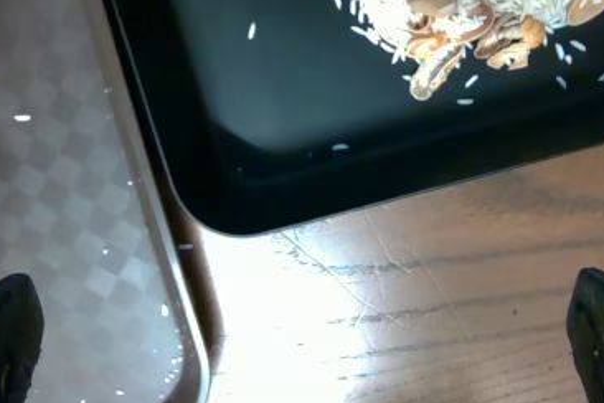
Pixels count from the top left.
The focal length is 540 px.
Query: From the jaws, how far left or right is the black tray at (264, 126) in inches? Answer in JSON. Use signs: + is right.
Result: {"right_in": -0.5}
Query: What is the remaining forward travel for the fingers to reach the black tray at (264, 126) in inches? Answer in JSON.
Result: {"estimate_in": 5.3}
